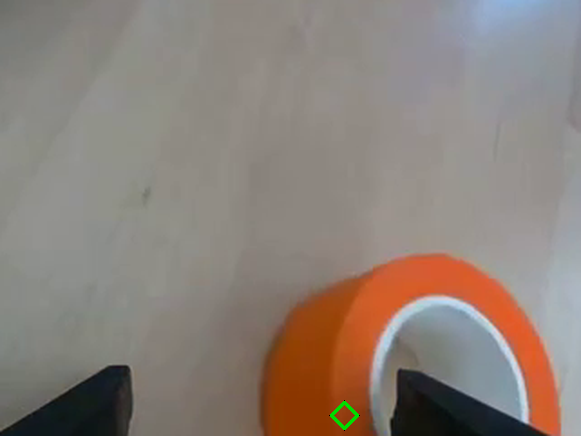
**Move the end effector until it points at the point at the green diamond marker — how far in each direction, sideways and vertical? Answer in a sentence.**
The lateral and vertical move bringing the gripper in line with the point at the green diamond marker is 1.6cm to the right and 0.3cm down.

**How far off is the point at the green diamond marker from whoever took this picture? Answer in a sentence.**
Seen from the camera, the point at the green diamond marker lies at a depth of 10.7cm.

